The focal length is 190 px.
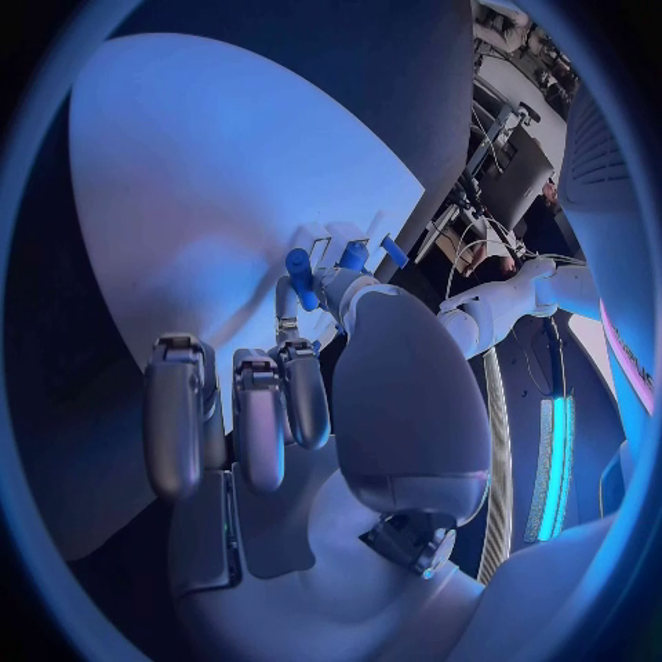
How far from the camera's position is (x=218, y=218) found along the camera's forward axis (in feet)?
0.218

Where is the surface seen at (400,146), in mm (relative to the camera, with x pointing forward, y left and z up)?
(130, -69, 135)

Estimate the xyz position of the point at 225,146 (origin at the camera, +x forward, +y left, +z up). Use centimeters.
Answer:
(4.9, 3.6, 5.3)

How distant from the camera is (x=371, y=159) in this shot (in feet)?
0.375

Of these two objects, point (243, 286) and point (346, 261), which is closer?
point (243, 286)

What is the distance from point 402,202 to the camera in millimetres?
218

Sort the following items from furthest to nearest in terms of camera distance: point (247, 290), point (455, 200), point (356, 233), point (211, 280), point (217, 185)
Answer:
point (455, 200)
point (356, 233)
point (247, 290)
point (211, 280)
point (217, 185)

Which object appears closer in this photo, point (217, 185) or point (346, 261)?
point (217, 185)

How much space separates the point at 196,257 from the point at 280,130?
0.057 m

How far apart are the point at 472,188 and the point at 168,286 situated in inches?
34.56

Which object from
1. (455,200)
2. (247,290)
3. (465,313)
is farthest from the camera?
(455,200)

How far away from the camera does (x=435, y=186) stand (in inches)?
12.23

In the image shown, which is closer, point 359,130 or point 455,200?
point 359,130

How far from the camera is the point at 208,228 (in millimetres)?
66

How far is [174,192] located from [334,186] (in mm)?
95

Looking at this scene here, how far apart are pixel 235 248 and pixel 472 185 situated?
0.835m

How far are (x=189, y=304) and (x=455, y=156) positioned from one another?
19.67 inches

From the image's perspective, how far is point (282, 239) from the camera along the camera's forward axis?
108 mm

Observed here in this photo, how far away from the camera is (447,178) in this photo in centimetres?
34.9

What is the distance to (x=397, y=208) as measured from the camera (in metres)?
0.222

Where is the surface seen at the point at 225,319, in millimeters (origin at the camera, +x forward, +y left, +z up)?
(113, 67, 6)

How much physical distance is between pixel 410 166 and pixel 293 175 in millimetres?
167

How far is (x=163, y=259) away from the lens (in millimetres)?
56
